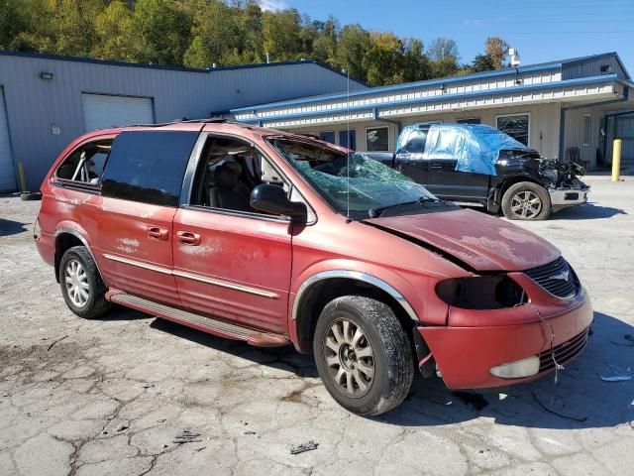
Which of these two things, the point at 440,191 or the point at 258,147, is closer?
the point at 258,147

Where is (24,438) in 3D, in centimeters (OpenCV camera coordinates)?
(-172, 118, 304)

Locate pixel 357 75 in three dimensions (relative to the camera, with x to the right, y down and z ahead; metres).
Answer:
(4.61, -18.61, 59.53)

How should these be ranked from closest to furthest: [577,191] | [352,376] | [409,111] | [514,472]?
1. [514,472]
2. [352,376]
3. [577,191]
4. [409,111]

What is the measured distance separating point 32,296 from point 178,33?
73.2 meters

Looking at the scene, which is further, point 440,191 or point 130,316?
point 440,191

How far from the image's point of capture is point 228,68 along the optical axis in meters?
28.4

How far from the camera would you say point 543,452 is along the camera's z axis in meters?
2.81

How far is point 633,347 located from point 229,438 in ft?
10.7

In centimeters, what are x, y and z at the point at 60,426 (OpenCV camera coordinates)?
(-156, 115, 317)

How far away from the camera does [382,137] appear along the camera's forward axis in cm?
2261

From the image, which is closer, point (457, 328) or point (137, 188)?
point (457, 328)

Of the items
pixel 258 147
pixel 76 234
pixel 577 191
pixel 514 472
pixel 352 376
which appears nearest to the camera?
pixel 514 472

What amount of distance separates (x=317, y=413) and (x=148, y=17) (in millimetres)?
74361

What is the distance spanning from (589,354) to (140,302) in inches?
145

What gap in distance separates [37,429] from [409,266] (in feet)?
8.02

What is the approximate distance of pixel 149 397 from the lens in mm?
3531

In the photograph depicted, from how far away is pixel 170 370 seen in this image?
395cm

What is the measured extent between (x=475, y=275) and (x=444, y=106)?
16.5 m

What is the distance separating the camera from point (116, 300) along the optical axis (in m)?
4.62

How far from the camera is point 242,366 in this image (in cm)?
400

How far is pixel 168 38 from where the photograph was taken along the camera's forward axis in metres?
70.1

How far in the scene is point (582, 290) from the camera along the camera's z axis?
352 cm
